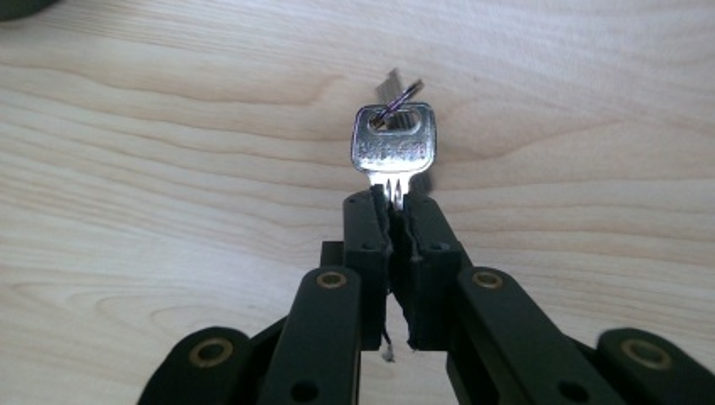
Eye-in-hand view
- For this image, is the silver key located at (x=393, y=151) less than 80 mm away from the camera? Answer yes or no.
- No.
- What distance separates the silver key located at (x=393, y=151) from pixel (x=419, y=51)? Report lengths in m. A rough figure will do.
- 0.05 m.
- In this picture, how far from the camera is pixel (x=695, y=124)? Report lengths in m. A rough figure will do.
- 0.13 m.
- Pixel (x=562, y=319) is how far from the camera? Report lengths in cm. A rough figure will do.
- 16 cm.
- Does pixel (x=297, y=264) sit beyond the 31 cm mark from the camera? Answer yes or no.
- No.
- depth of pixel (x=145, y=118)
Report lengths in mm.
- 156 mm.
